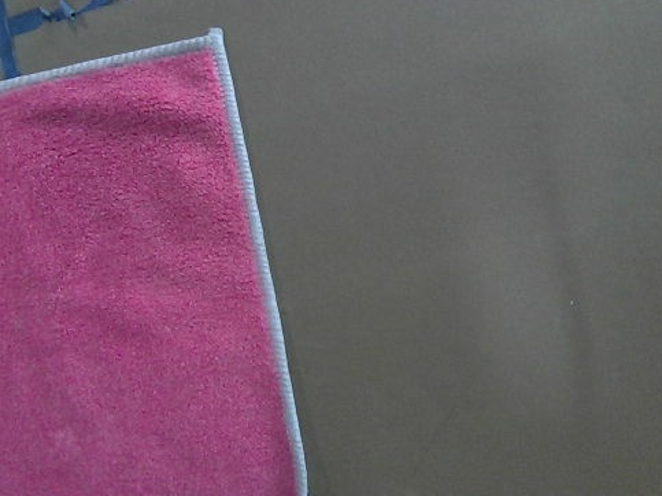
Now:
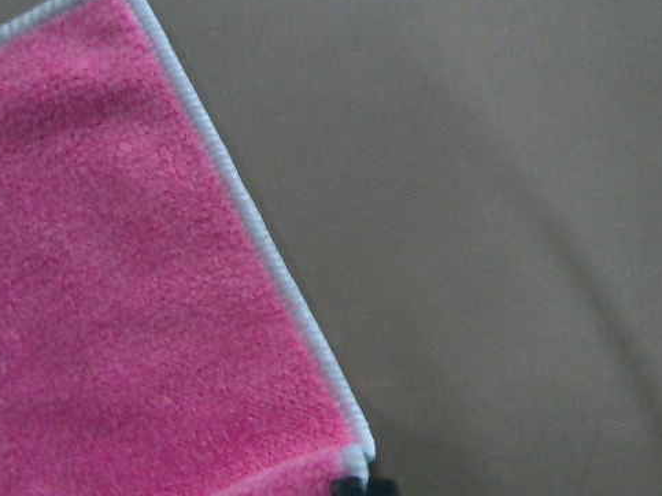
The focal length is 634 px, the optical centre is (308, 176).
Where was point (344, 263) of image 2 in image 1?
[307, 278]
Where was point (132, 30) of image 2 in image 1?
[212, 81]
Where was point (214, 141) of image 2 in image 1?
[246, 171]
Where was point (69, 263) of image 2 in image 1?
[129, 221]
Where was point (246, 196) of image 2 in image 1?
[256, 213]
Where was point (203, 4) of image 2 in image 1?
[264, 76]
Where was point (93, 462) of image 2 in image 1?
[110, 354]
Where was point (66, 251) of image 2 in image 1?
[130, 213]
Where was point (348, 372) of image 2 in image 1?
[289, 349]
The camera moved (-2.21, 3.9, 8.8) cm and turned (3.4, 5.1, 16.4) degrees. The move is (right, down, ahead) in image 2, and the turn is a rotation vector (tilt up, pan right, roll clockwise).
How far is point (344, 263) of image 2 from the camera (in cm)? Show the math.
Match in image 1: (307, 278)
Lens distortion: small
Corrected for the turn = (307, 278) rotated by (-3.4, -5.1, -16.4) degrees = (286, 321)
Disparity in x = 286 - 344 = -58 px
Pixels from centre = 286 - 308 = -22 px
Depth = (focal length * move right - pixels from centre * move ahead) / disparity = (634 * (-2.21) - (-22) * 8.8) / (-58) = (-1401.14 - (-193.6)) / (-58) = -1207.54 / (-58) = 20.8 cm
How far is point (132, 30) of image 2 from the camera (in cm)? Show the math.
Match in image 1: (212, 81)
Lens distortion: small
Corrected for the turn = (212, 81) rotated by (-3.4, -5.1, -16.4) degrees = (137, 157)
Disparity in y = 157 - 30 = 127 px
Pixels from centre = 157 - 176 = -19 px
Depth = (focal length * move down - pixels from centre * move ahead) / disparity = (634 * 3.9 - (-19) * 8.8) / 127 = (2472.6 - (-167.2)) / 127 = 2639.8 / 127 = 20.8 cm
